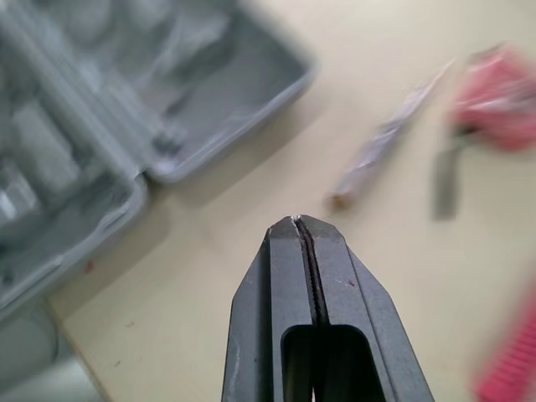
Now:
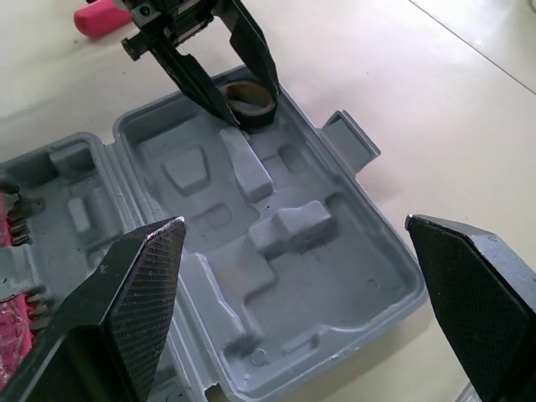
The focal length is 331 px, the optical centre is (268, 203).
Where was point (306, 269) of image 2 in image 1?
[214, 84]
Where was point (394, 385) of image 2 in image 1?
[292, 157]
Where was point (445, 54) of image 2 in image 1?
out of view
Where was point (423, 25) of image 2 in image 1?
out of view
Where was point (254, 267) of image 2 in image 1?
[168, 89]
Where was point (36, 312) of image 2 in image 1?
out of view
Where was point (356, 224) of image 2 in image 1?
[253, 42]
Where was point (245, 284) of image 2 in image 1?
[163, 102]
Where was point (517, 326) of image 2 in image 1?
on the gripper
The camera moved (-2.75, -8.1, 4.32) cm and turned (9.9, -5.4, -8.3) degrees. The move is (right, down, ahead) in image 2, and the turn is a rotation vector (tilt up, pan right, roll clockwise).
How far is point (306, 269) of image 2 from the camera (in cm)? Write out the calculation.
In image 1: (214, 84)
Lens distortion: small
With the camera's turn undone = (214, 84) rotated by (-9.9, 5.4, 8.3) degrees = (260, 142)
Shift in y = 142 - 269 = -127 px
Pixels from centre = 142 - 203 = -61 px
Depth = (focal length × move down - pixels from centre × move ahead) / shift = (331 × (-8.1) - (-61) × 4.32) / (-127) = (-2681.1 - (-263.52)) / (-127) = -2417.58 / (-127) = 19.0 cm
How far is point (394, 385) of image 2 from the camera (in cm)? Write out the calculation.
In image 1: (292, 157)
Lens distortion: small
With the camera's turn undone = (292, 157) rotated by (-9.9, 5.4, 8.3) degrees = (326, 220)
Shift in y = 220 - 385 = -165 px
Pixels from centre = 220 - 203 = 17 px
Depth = (focal length × move down - pixels from centre × move ahead) / shift = (331 × (-8.1) - 17 × 4.32) / (-165) = (-2681.1 - 73.44) / (-165) = -2754.54 / (-165) = 16.7 cm
